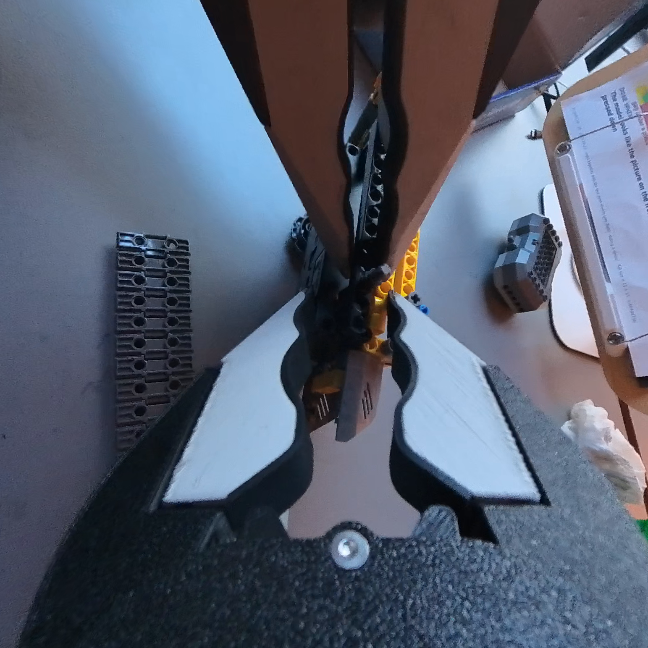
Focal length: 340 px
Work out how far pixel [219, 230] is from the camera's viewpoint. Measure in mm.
236 mm
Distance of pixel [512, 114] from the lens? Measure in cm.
43.4 cm
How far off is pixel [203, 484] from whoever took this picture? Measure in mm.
66 mm
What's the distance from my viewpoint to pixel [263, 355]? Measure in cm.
10.1 cm
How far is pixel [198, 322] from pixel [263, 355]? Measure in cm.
12.9 cm
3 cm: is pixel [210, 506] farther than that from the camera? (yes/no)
Yes
